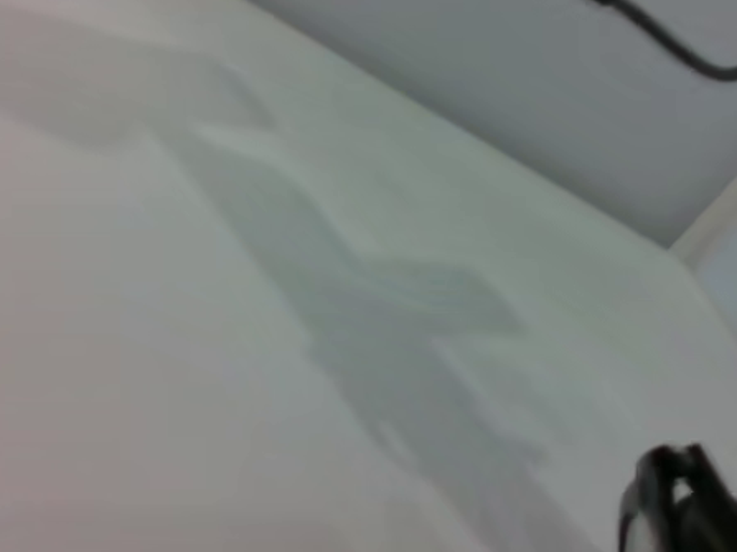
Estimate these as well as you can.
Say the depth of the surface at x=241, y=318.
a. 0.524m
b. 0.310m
b.
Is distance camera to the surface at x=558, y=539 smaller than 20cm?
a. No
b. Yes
a.
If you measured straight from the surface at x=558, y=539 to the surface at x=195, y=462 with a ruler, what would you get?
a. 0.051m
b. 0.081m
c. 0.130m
c.
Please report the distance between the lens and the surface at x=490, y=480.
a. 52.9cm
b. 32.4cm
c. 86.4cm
b.
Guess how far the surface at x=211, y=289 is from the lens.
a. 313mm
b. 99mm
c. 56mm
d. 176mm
a.
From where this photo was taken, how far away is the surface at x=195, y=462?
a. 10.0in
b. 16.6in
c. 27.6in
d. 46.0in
a.
